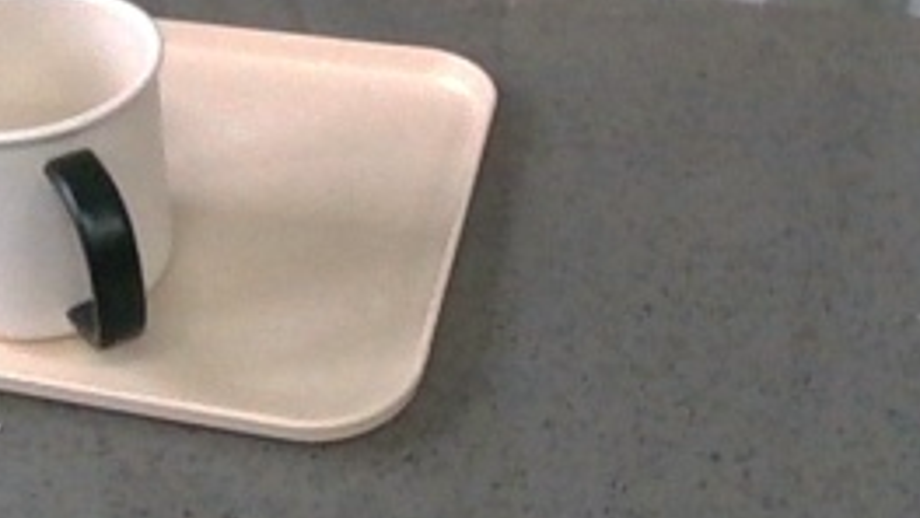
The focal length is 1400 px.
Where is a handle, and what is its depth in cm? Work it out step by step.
Position in the image: (110, 320)
Edge pixels: (83, 153), (115, 343)
Apparent size = √((115 - 83)² + (343 - 153)²) = 193 px
Real size ≈ 6.0 cm
Distance = focal length · real size / apparent size = 1400 · 6.0 / 193 = 43.5 cm
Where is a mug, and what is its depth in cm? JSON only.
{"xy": [15, 99], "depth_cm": 49.4}
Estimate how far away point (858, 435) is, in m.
0.43
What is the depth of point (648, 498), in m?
0.41
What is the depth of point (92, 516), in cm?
40.2
